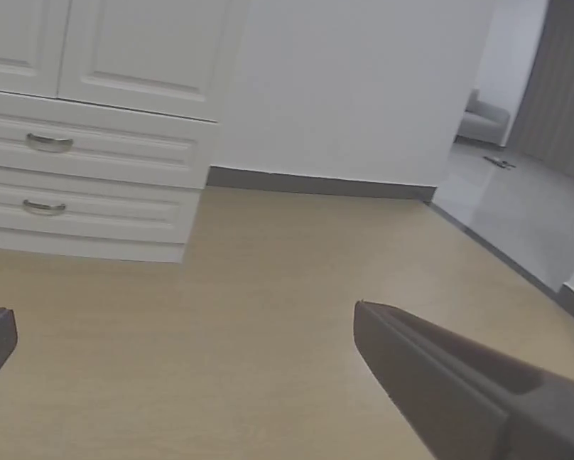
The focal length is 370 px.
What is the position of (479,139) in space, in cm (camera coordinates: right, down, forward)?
(282.2, -114.2, 517.8)

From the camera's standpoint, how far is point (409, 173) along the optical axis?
6.982ft

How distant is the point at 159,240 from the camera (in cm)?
98.7

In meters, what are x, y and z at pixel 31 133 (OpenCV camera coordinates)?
(-0.559, -0.192, 0.664)

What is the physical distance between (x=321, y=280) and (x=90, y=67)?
0.946 metres

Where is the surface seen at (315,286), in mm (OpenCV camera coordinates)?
(91, 178, 1227)

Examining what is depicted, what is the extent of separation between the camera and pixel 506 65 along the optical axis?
470.6 centimetres

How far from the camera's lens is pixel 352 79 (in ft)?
5.310

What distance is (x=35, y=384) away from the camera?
1.944ft

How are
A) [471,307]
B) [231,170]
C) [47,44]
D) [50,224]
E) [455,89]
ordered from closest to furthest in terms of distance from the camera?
1. [47,44]
2. [50,224]
3. [471,307]
4. [231,170]
5. [455,89]

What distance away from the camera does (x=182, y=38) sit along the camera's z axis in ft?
2.335

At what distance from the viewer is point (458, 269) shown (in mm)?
1635

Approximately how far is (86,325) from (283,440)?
48.0 cm

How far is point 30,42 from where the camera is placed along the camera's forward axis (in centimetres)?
56.4

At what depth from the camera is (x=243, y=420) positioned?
737 millimetres

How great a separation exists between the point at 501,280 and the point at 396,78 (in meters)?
1.048

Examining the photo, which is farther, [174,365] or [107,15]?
[174,365]

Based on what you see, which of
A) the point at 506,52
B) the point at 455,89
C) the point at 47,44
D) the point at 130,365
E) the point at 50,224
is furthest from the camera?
the point at 506,52

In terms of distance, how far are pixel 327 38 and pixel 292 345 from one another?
119.8cm

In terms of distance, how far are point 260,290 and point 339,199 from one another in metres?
0.948

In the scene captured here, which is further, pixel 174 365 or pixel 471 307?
pixel 471 307

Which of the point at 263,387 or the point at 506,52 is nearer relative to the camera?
the point at 263,387

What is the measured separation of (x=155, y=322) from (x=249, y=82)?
1.001m
